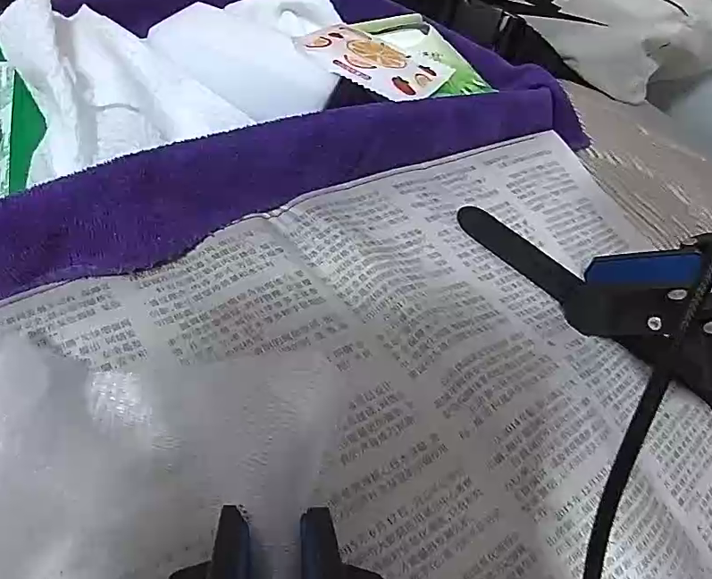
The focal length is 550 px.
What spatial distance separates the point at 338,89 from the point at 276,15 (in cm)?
8.7

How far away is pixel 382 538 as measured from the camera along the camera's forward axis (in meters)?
0.12

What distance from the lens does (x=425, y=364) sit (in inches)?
6.41

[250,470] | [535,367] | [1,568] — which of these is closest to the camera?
[1,568]

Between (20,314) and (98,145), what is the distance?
0.06 m

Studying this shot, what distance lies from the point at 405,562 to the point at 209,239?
118 mm

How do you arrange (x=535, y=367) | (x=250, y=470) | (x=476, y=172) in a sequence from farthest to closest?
(x=476, y=172) → (x=535, y=367) → (x=250, y=470)

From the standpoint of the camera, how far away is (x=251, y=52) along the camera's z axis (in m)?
0.21

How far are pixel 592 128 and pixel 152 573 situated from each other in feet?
1.26

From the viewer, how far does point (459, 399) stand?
0.16m

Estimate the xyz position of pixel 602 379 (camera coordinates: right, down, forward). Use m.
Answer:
(0.088, 0.028, 0.178)

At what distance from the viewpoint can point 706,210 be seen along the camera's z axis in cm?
32.8

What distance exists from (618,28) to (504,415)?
15.51 inches

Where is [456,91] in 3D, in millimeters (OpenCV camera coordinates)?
(50, -96, 250)

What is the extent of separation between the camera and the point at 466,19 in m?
0.40

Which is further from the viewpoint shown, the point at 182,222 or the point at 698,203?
the point at 698,203

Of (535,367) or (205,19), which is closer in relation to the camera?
(535,367)

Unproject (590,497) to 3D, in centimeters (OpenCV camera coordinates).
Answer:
(7.1, 5.7, 14.3)

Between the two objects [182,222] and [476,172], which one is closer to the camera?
[182,222]

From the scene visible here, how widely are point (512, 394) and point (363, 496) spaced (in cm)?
6.1

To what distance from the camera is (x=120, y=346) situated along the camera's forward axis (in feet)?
0.47

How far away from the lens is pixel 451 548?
12.3 cm

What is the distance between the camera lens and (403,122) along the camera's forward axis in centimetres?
21.2
